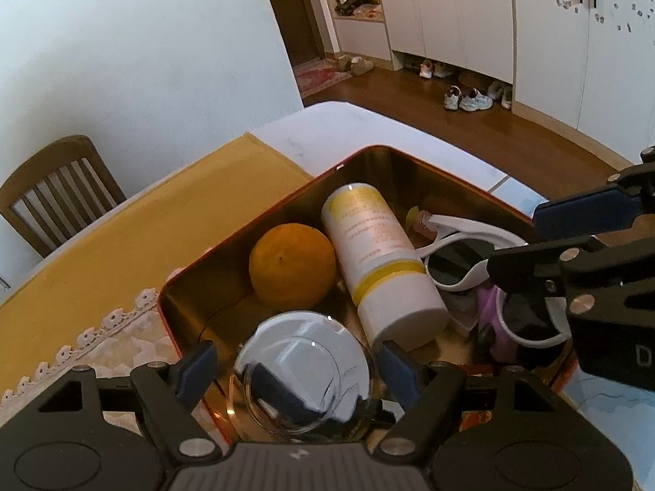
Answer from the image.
What is the true 3D distance from the yellow cloth near <165, 230> to the white bottle near <399, 303>?
=> 0.256 meters
Looking at the picture, what's the actual width of the white bottle near <399, 303>?
=> 0.041 meters
